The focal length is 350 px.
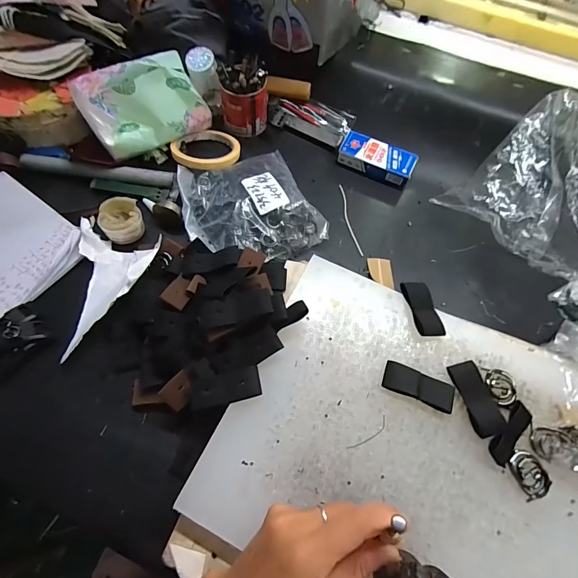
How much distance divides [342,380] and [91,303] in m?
0.281

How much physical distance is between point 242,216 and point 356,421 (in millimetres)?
249

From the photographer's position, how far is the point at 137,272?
1.172ft

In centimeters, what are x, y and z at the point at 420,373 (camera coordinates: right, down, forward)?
(12.0, 7.7, 31.9)

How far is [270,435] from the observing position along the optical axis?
0.290 metres

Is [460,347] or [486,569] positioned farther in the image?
[460,347]

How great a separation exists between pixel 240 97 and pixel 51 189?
0.294 m

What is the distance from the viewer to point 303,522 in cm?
21.4

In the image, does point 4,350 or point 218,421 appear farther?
point 4,350

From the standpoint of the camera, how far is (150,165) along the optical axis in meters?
0.482

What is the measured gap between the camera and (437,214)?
0.471 metres

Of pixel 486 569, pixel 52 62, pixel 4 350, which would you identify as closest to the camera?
pixel 486 569

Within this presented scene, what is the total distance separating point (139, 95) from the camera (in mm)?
414

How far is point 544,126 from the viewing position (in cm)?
41.5

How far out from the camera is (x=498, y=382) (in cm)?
31.9

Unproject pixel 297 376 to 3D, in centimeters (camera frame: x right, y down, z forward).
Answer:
(0.8, 7.9, 31.3)

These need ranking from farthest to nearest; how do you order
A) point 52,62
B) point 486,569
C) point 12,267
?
1. point 52,62
2. point 12,267
3. point 486,569

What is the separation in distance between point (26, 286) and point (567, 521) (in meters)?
0.547

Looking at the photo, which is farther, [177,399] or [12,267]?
[12,267]

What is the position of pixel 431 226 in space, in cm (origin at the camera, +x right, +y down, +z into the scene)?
(18.8, -8.3, 46.2)

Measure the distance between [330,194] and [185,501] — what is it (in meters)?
0.387

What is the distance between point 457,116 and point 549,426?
0.397 meters

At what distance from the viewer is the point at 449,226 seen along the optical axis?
0.463m
